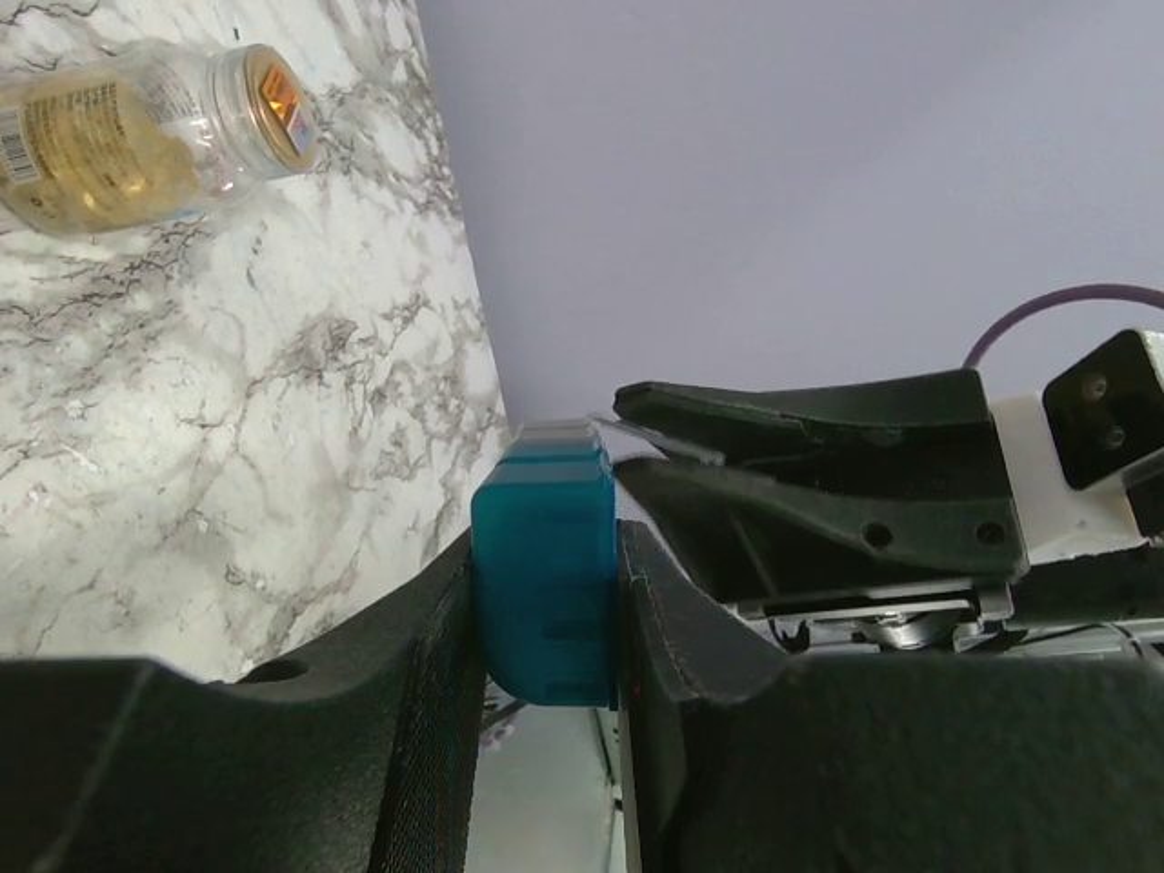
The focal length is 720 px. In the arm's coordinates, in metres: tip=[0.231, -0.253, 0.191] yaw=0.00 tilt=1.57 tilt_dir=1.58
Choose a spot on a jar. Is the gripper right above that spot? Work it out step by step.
Jar: at (164, 131)
Going straight down, the gripper lands: left of the image
Error right in the image ~ -0.051 m, ignoring height (the point only appears right of the landing spot because of the viewpoint)
Error up in the image ~ 0.131 m
Image right, in the arm's axes = (cos(yaw), sin(yaw)) = (cos(0.00), sin(0.00)) = (1.000, 0.000)
Image up, in the arm's axes = (-sin(yaw), cos(yaw)) = (0.000, 1.000)
Move = error right * image right + error up * image up = -0.051 * (1.000, 0.000) + 0.131 * (0.000, 1.000) = (-0.051, 0.131) m
New position = tip + move = (0.231, -0.253) + (-0.051, 0.131) = (0.180, -0.122) m
Distance to move = sqrt((-0.051)**2 + 0.131**2) = 0.141 m
Lined up (within 0.02 m)? 0.141 >= 0.02, so no
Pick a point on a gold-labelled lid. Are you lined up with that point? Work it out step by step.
Gold-labelled lid: at (280, 104)
Going straight down, the gripper lands: left of the image
Error right in the image ~ -0.044 m, ignoring height (the point only appears right of the landing spot because of the viewpoint)
Error up in the image ~ 0.149 m
Image right, in the arm's axes = (cos(yaw), sin(yaw)) = (cos(0.00), sin(0.00)) = (1.000, 0.000)
Image up, in the arm's axes = (-sin(yaw), cos(yaw)) = (0.000, 1.000)
Move = error right * image right + error up * image up = -0.044 * (1.000, 0.000) + 0.149 * (0.000, 1.000) = (-0.044, 0.149) m
New position = tip + move = (0.231, -0.253) + (-0.044, 0.149) = (0.187, -0.104) m
Distance to move = sqrt((-0.044)**2 + 0.149**2) = 0.155 m
Lined up (within 0.02 m)? 0.155 >= 0.02, so no
